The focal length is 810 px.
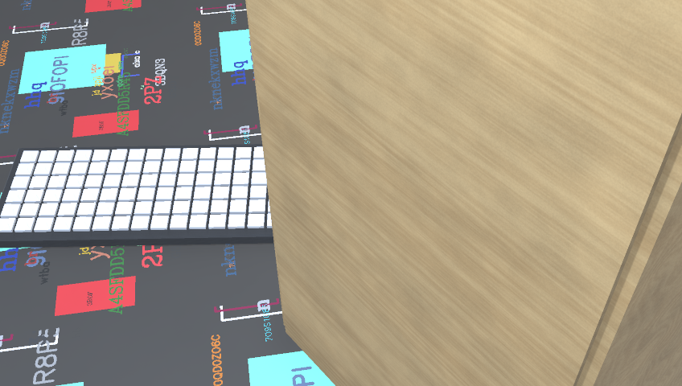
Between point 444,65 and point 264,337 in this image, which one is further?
point 264,337

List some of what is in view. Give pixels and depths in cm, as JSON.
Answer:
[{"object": "keyboard", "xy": [136, 196], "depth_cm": 82.4}]

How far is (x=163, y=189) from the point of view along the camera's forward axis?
0.826 metres

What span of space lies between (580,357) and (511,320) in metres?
0.043

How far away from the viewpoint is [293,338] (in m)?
0.719

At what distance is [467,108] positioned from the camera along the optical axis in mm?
355

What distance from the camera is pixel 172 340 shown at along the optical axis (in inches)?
28.51

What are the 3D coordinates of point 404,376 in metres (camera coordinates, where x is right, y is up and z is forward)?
(0.044, -0.127, 0.561)

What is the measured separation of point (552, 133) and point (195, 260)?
0.525 meters

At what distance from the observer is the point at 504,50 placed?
0.318 meters

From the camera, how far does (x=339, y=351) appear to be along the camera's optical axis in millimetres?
641

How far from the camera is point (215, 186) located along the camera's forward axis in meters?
0.827

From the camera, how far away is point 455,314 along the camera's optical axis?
18.04 inches

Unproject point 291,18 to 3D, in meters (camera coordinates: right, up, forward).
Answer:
(-0.027, 0.094, 0.439)

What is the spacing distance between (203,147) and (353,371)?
0.339m

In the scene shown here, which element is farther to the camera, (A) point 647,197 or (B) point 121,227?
(B) point 121,227

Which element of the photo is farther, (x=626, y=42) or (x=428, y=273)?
(x=428, y=273)

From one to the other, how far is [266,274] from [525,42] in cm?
50.5
